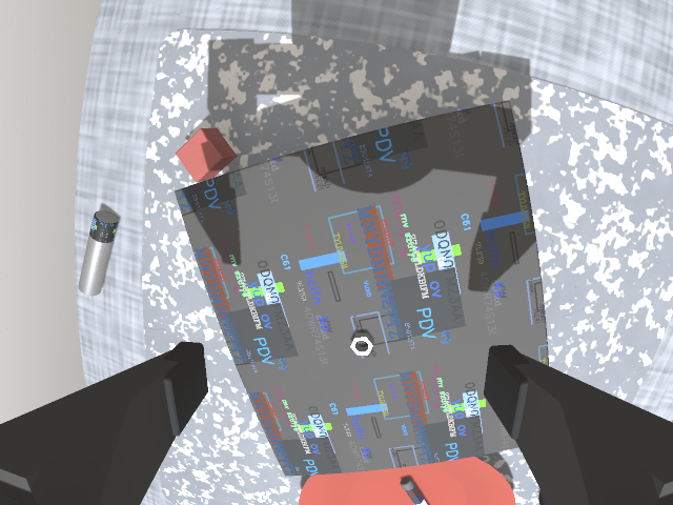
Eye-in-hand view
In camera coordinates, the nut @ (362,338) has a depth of 19.5 cm.
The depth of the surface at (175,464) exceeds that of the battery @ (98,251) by 7.4 cm.
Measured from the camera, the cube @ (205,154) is 24.7 cm away.
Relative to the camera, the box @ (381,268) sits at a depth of 18.9 cm.
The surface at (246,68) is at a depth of 25.2 cm.
